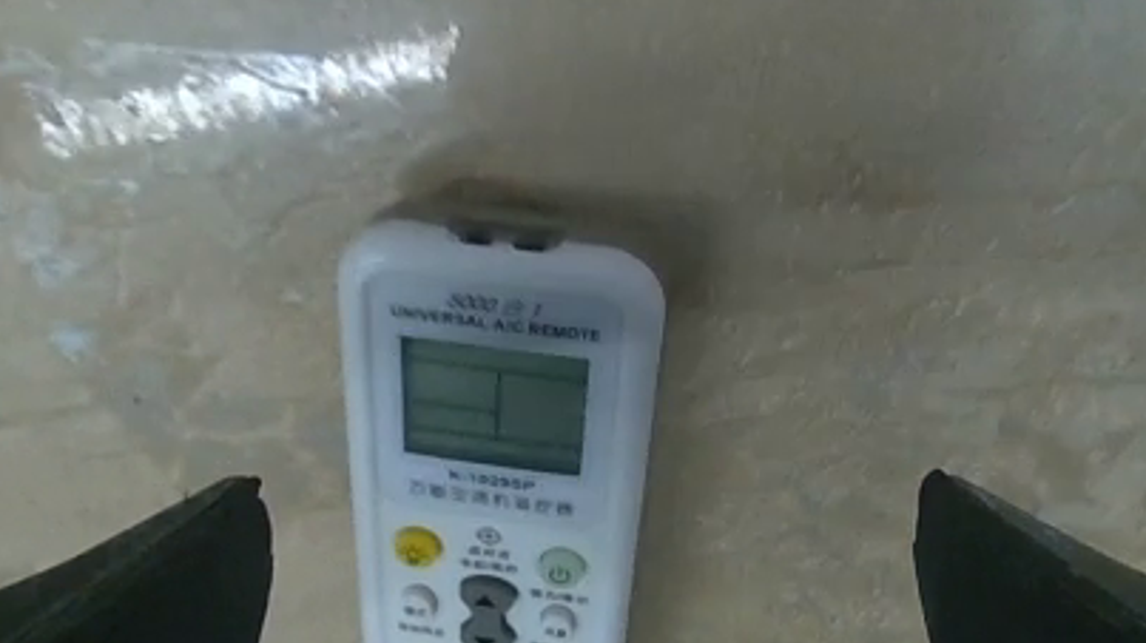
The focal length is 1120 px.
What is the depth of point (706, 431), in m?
0.198
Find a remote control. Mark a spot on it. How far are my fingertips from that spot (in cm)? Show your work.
Where the fingertips would meet: at (589, 502), depth ≈ 14.9 cm
Remote control: at (499, 348), depth ≈ 16.7 cm
Ahead = object depth − fingertip depth = 16.7 − 14.9 = 1.8 cm
Right of the fingertips ≈ -1.4 cm
Down from the fingertips ≈ -2.1 cm
Total distance = √(ahead² + right² + down²) = √(1.8² + (-1.4)² + (-2.1)²) = 3.1 cm
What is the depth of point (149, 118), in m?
0.178
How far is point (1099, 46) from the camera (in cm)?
15.3
